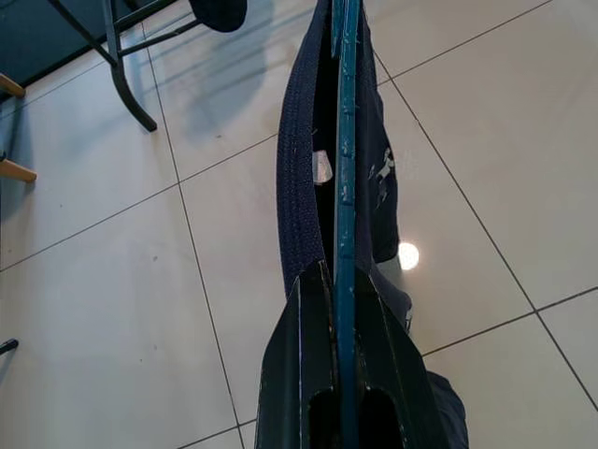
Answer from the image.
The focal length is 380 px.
Operator: Please verify whether the lens is less than 53 centimetres from the surface at x=20, y=87.
Robot: No
Operator: For this image, determine the depth of the surface at x=231, y=316.
Robot: ~72.4 centimetres
Operator: Can you tell how far the surface at x=296, y=197 is from the camera?
Robot: ~11.5 centimetres
Operator: Check if the surface at x=234, y=363 is closer to camera than the surface at x=528, y=365.
Robot: No
